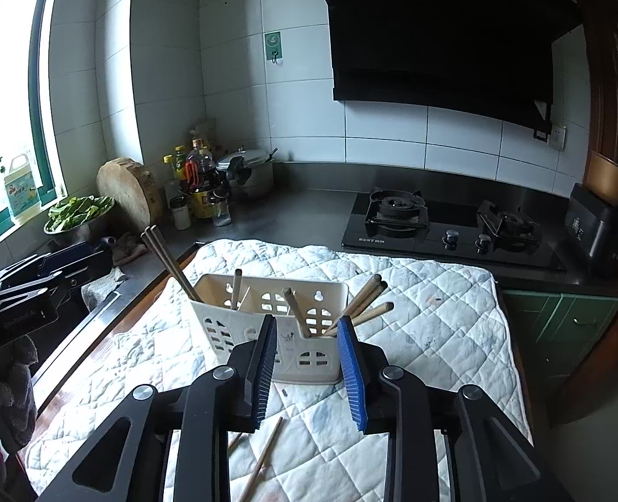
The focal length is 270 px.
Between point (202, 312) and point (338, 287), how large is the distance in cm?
17.2

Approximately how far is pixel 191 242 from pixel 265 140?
59.0 centimetres

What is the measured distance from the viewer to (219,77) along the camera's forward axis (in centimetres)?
99.1

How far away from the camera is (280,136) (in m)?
1.081

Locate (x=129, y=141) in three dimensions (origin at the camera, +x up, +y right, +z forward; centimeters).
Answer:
(41.3, -66.6, 77.9)

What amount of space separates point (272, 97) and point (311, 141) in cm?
25.9

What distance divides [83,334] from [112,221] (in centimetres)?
43.6

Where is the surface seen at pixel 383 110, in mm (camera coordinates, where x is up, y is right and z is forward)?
(545, 290, 916)

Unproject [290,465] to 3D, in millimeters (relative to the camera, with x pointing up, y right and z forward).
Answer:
(-256, -20, 245)

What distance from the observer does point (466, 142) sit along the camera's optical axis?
87.3 cm

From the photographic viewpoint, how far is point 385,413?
0.225 ft

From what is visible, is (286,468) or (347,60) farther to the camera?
(347,60)

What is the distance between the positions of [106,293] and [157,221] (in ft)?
0.960

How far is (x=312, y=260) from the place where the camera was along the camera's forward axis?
0.624m

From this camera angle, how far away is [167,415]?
6.3 cm

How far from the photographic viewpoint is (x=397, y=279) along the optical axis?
1.784 feet

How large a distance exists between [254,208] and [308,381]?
2.449ft

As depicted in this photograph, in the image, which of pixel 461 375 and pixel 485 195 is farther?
pixel 485 195

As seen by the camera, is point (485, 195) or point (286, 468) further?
point (485, 195)

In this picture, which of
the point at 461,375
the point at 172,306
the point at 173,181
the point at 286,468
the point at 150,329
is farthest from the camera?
the point at 173,181

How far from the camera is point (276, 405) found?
1.053ft

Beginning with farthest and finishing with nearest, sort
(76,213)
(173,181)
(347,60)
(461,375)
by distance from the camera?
(173,181), (347,60), (76,213), (461,375)

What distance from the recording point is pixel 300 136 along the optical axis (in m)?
1.063
